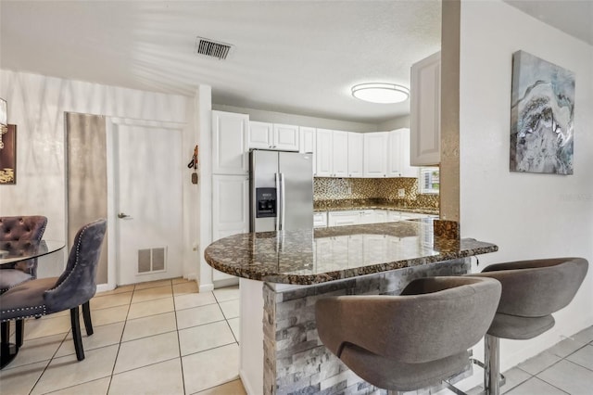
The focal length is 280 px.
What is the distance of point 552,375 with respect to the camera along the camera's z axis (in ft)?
6.05

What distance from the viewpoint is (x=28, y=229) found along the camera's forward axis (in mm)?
2525

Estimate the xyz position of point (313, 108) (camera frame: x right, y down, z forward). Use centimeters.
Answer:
(27, -140, 433)

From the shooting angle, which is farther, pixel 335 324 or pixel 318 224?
pixel 318 224

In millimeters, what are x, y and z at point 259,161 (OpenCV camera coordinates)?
(-474, -462, 3586)

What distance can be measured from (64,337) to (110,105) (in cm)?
253

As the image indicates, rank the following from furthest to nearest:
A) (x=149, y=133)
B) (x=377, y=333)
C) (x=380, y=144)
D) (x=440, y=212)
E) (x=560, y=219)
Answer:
1. (x=380, y=144)
2. (x=149, y=133)
3. (x=560, y=219)
4. (x=440, y=212)
5. (x=377, y=333)

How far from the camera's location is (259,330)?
1361mm

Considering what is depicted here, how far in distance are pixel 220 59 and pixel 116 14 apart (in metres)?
0.90

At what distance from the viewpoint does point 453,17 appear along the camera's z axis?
5.35 ft

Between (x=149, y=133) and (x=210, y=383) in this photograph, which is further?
(x=149, y=133)

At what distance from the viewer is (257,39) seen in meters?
2.29

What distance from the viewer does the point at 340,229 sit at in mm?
1893

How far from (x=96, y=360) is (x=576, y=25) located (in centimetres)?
430

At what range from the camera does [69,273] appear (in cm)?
197

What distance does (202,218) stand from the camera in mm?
3412

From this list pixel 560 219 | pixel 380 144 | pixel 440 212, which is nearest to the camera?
pixel 440 212

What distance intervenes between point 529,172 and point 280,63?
2.27 metres

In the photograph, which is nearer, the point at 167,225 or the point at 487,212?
the point at 487,212

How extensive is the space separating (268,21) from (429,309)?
213 centimetres

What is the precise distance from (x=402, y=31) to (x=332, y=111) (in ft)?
7.84

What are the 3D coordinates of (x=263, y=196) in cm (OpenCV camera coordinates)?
(-43, -2, 361)

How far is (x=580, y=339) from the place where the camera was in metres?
2.25
